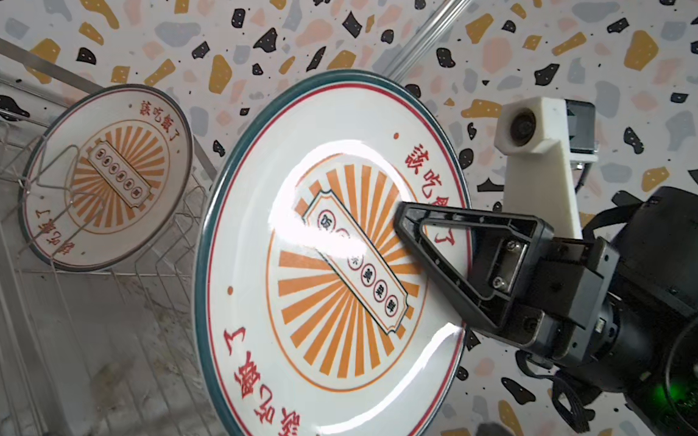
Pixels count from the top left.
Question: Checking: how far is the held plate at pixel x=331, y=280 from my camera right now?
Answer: ~195 mm

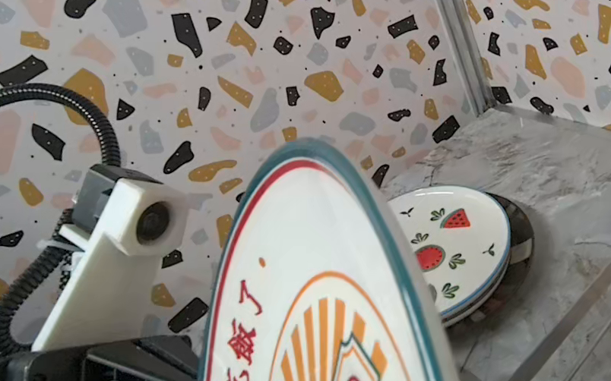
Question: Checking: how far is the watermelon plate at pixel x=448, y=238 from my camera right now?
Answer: ~565 mm

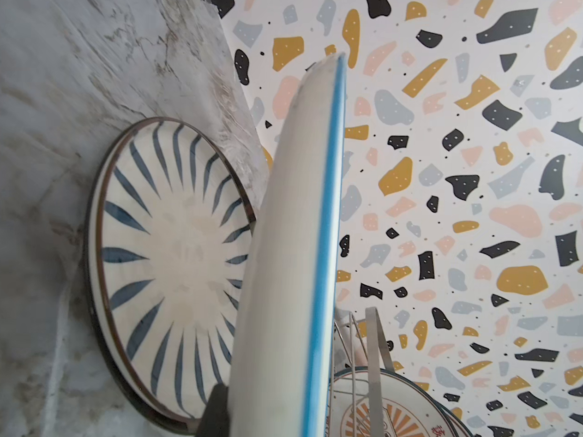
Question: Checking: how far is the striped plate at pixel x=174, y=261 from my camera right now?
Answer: ~216 mm

